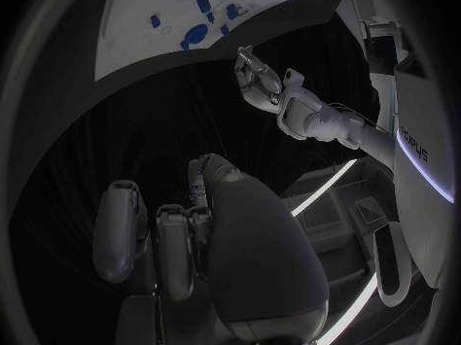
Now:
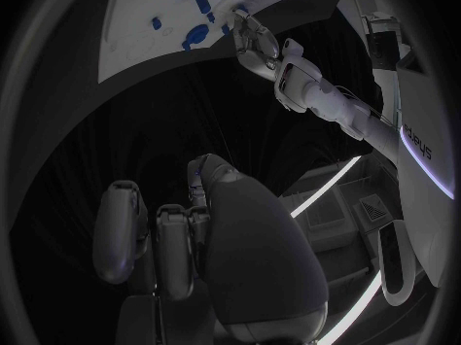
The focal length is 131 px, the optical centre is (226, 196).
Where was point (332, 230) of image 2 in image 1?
[328, 232]
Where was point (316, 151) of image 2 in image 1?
[312, 155]
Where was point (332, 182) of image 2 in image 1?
[328, 185]
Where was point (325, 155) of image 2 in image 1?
[321, 158]
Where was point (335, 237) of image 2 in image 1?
[330, 239]
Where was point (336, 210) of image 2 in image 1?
[332, 212]
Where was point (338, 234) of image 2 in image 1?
[334, 236]
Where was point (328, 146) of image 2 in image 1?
[324, 150]
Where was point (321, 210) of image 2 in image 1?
[317, 212]
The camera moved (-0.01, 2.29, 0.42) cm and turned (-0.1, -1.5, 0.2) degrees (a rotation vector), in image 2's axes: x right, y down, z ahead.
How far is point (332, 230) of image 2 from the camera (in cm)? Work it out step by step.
Same point in image 1: (328, 232)
Lens distortion: too large to triangulate
Depth by eye: about 186.5 cm
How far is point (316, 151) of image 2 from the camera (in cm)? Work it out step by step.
Same point in image 1: (312, 155)
Lens distortion: too large to triangulate
Depth by eye: about 107.8 cm
